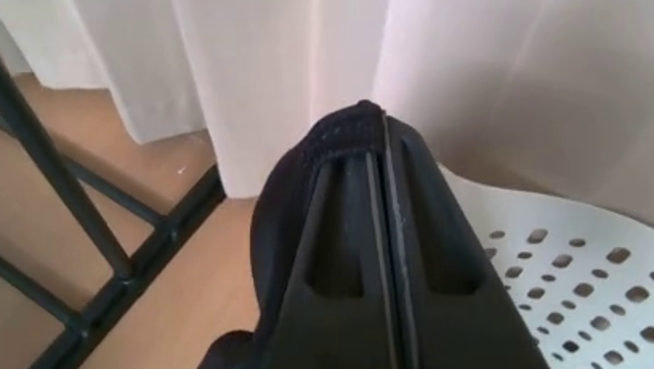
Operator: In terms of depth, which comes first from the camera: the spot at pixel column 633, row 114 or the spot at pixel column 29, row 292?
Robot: The spot at pixel column 633, row 114, it seems.
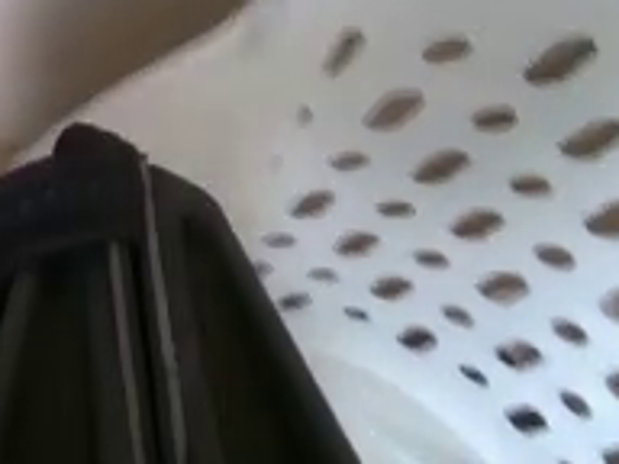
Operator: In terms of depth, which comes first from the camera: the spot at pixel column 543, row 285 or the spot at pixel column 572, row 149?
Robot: The spot at pixel column 572, row 149, it seems.
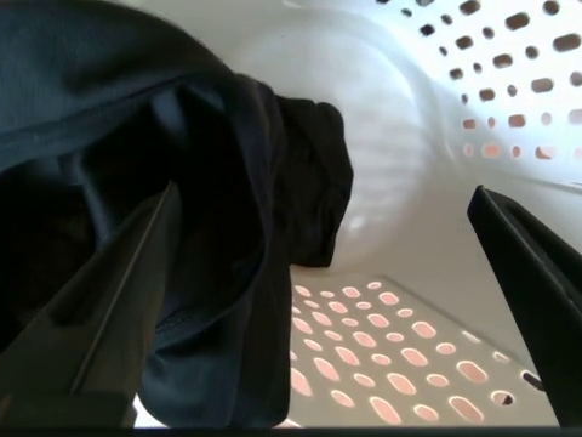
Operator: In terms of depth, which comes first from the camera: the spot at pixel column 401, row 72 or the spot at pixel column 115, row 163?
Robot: The spot at pixel column 115, row 163, it seems.
